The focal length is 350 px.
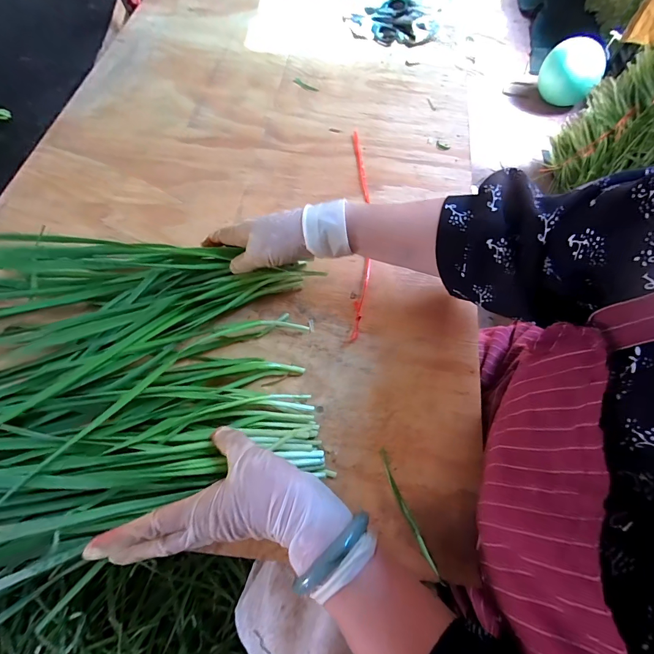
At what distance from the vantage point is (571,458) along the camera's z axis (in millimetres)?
183

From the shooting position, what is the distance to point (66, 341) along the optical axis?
37.0cm

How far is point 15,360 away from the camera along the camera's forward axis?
376 millimetres

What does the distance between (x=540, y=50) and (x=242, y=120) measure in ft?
6.087

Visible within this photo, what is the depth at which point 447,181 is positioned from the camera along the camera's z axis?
46.5 centimetres

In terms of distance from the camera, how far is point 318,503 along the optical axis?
265 mm

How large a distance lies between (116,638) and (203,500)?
51.5cm

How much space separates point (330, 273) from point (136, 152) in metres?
0.336

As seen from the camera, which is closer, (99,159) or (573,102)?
(99,159)

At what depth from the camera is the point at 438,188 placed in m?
0.462

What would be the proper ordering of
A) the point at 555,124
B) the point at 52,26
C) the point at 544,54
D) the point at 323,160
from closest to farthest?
the point at 323,160 → the point at 52,26 → the point at 555,124 → the point at 544,54

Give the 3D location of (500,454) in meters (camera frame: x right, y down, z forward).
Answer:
(0.119, 0.086, 0.231)

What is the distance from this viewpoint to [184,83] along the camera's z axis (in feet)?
1.830

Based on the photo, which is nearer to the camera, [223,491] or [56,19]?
[223,491]

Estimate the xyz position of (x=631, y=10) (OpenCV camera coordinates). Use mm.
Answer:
(1462, -1514, 1436)

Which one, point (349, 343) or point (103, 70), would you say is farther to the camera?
point (103, 70)

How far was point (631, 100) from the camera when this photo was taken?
0.781 m

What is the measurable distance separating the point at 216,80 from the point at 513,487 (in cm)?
68.0

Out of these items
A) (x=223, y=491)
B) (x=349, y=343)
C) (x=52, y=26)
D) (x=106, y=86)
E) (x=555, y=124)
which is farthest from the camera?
(x=555, y=124)

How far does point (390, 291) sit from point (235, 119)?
36.8 cm

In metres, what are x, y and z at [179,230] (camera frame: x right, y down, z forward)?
(-0.182, -0.123, 0.445)

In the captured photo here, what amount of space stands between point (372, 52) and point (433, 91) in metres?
0.144

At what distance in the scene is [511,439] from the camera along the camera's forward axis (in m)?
0.229
